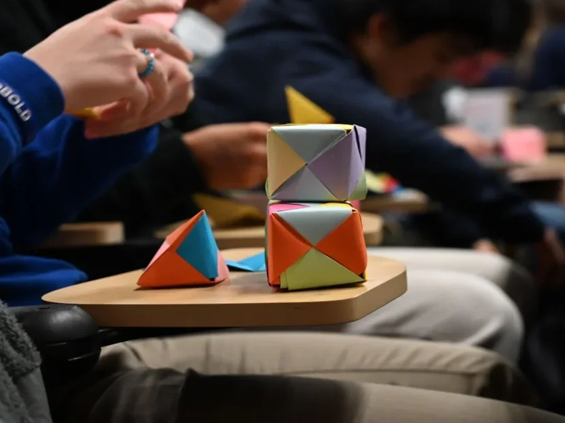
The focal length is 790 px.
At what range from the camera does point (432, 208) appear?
82.9 inches

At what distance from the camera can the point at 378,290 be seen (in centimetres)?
69

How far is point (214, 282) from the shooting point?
74 cm

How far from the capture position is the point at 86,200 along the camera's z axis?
101 cm

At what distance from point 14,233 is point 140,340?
0.68ft

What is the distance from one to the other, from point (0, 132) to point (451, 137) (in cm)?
191

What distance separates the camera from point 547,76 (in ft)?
14.4

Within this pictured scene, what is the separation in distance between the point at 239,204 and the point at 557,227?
58.5 inches

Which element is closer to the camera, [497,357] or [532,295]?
[497,357]

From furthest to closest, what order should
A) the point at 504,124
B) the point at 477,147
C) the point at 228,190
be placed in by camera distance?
the point at 504,124 > the point at 477,147 > the point at 228,190

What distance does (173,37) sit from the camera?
2.71ft

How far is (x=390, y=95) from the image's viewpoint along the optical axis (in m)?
1.90

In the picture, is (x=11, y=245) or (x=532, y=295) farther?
(x=532, y=295)

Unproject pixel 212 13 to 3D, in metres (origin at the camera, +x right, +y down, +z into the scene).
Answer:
(-0.24, -0.68, 2.72)

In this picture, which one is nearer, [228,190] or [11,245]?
[11,245]

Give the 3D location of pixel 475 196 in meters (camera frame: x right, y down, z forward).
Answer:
(0.42, -0.03, 1.72)

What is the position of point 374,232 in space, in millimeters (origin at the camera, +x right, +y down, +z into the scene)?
(134, 30, 1151)

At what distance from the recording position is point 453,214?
219cm

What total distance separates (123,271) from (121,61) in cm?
35

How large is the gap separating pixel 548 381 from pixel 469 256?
0.52 meters

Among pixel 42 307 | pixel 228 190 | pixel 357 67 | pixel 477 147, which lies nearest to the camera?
pixel 42 307

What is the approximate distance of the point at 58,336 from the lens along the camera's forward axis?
597 mm

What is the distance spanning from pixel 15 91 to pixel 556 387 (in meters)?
1.54
